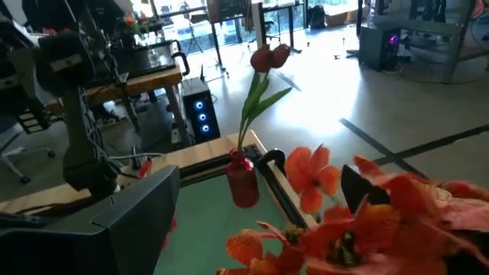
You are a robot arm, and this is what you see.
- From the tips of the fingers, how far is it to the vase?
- 0.386 m
